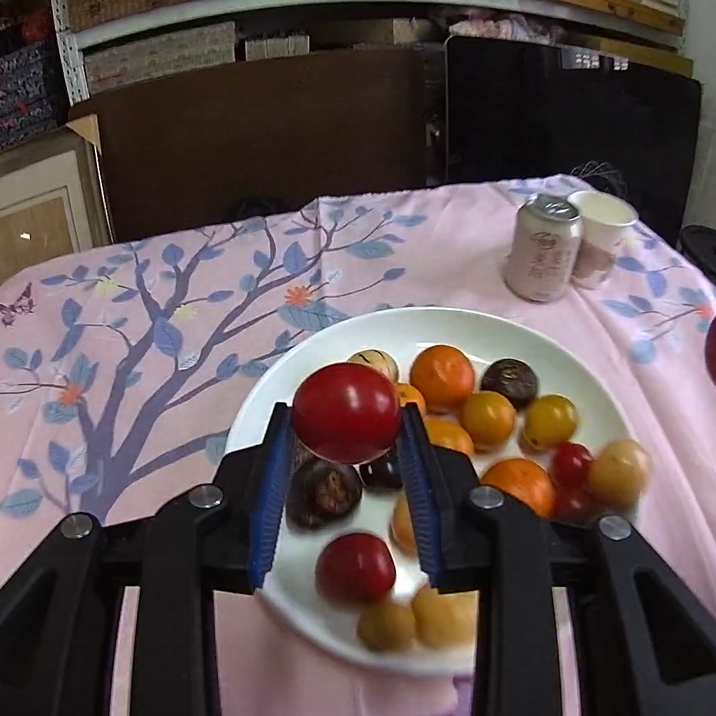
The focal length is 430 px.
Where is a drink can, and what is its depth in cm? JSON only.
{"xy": [550, 227], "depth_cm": 33.6}
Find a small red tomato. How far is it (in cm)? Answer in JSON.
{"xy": [356, 571], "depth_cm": 17.4}
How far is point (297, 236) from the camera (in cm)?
46.9
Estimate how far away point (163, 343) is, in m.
0.356
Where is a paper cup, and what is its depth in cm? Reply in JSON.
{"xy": [608, 217], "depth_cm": 34.7}
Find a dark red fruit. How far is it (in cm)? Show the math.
Pixel: (344, 406)
Endpoints: (291, 413), (399, 413)
Apparent span = 399 − 291 = 108 px
True span ≈ 2.9 cm
Distance from the camera = focal length × true span ÷ apparent span = 430 × 2.9 ÷ 108 = 11.5 cm
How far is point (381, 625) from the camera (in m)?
0.153
